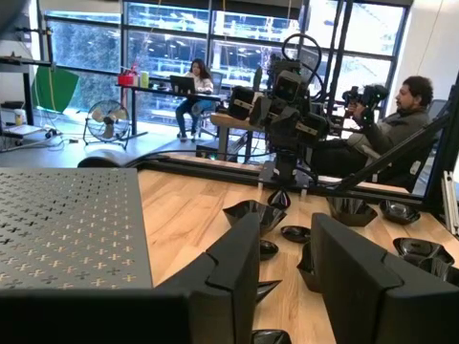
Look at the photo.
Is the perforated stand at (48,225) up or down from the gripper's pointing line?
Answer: down
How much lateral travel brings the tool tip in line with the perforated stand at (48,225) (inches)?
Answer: 6.4 inches to the left
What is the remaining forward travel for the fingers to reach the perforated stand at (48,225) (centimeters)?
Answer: 9.7 centimeters
